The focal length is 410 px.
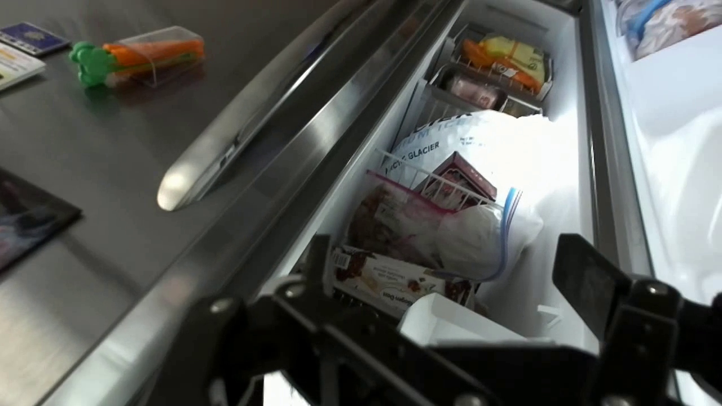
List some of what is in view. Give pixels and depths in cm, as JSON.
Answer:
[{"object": "pink seal", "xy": [406, 190], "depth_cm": 81.0}, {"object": "blue seal", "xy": [503, 230], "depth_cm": 69.7}]

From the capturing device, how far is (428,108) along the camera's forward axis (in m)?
0.968

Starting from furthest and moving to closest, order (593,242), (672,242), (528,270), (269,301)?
(528,270) → (593,242) → (672,242) → (269,301)

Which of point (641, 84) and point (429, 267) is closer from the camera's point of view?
point (641, 84)

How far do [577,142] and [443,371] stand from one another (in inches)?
30.17

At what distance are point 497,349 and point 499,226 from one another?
638 mm

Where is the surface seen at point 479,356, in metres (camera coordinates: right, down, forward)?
(0.026, 0.034, 0.092)

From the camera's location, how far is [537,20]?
130.6 centimetres

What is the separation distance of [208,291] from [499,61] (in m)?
1.043

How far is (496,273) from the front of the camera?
2.248ft

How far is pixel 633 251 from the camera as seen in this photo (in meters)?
0.420

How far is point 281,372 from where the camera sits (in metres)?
0.116

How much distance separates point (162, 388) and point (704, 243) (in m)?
0.428

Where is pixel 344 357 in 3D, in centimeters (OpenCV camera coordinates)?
(-0.4, 3.3, 8.9)

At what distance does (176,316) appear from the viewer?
33.8 centimetres

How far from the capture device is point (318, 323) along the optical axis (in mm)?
97

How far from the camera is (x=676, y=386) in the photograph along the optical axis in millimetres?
309

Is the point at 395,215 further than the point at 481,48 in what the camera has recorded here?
No
